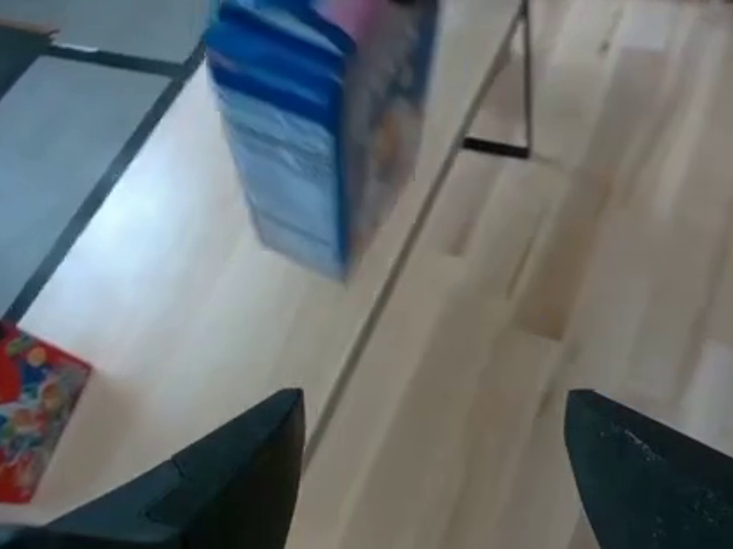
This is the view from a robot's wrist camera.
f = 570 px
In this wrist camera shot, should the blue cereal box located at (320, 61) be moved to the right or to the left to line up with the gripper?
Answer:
Right
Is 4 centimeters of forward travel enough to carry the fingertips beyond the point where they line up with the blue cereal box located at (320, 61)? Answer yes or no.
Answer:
No
